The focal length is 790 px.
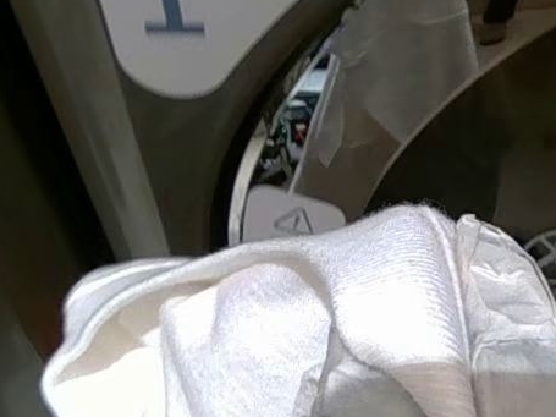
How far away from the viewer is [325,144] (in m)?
0.387

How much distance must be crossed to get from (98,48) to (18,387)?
37.0 cm

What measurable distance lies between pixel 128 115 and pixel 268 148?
0.065 m

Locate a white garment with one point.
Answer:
(198,385)

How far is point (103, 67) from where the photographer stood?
36.1 cm

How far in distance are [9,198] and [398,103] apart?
0.237m

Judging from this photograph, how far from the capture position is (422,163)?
40.0cm

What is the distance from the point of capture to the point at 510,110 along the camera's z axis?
0.374m

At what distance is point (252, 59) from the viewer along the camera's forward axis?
0.348m

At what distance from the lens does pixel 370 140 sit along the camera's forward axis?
38.6 cm

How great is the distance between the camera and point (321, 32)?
1.099ft

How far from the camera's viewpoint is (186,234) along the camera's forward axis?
17.62 inches

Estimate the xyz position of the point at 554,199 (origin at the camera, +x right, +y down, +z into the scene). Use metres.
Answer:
(0.152, -0.005, 0.428)

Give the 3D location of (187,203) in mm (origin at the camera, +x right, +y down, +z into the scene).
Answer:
(-46, -2, 428)
